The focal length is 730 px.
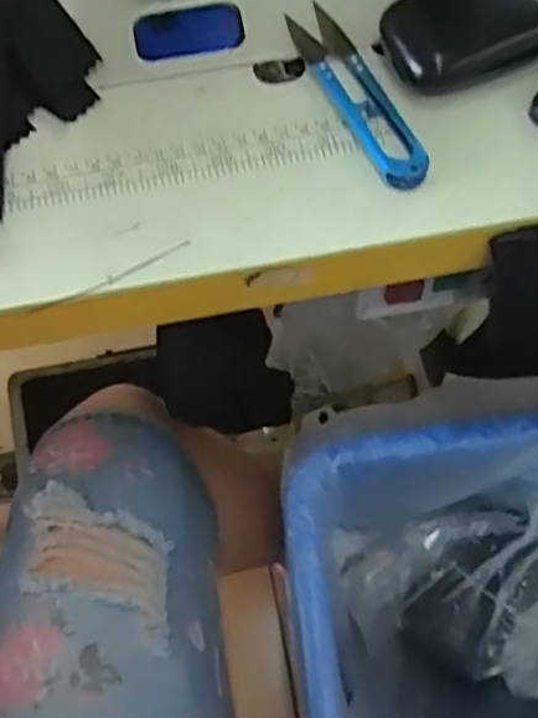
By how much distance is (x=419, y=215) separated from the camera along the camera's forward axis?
33.1 cm

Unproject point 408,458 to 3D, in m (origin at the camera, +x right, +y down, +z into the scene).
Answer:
(0.092, 0.065, 0.474)

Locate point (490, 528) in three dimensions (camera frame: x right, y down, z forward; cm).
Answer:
(17.0, 13.0, 54.9)

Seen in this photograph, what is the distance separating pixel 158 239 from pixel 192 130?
6.3 centimetres

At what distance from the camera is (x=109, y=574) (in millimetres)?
458

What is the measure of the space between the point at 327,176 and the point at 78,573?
0.291 metres

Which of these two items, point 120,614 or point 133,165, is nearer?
point 133,165

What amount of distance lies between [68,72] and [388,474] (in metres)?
0.303

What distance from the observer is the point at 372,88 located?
0.358m

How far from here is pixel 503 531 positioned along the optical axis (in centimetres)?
54.6

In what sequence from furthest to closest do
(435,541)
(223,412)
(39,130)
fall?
(223,412) → (435,541) → (39,130)

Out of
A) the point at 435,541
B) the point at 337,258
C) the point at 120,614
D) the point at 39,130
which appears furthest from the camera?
the point at 435,541

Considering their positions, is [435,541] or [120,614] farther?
[435,541]

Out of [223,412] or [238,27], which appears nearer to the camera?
[238,27]

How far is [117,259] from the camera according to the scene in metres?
0.330

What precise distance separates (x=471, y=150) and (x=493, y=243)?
0.049 m

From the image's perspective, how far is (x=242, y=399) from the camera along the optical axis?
623 mm

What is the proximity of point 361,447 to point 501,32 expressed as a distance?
0.820 ft

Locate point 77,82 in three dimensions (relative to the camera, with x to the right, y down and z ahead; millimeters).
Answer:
(-94, -136, 368)

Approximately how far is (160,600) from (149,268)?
230 mm

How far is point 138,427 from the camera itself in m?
0.531

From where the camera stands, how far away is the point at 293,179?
34.5 cm

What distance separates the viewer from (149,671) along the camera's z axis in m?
0.422
